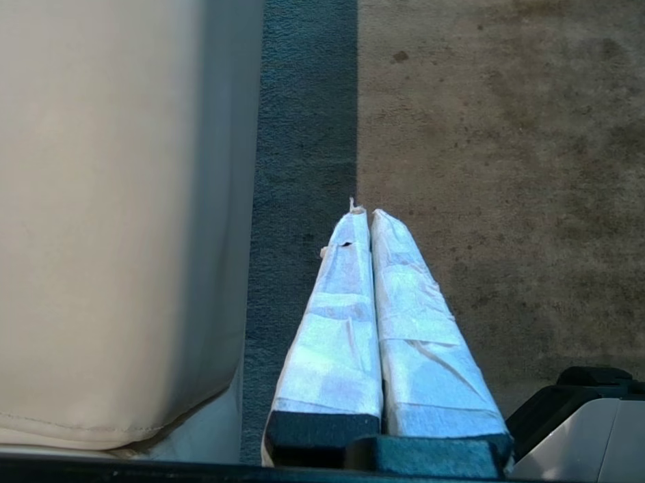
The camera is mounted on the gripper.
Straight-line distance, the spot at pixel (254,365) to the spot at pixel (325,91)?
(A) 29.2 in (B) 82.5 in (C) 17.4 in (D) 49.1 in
C
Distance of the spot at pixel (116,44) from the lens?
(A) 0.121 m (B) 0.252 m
B
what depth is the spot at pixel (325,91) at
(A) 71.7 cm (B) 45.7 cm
A
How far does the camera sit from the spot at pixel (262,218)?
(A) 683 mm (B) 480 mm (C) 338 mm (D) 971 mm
A
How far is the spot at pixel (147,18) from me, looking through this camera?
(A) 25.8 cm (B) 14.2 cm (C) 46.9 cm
A
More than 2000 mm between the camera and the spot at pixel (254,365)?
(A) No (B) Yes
A
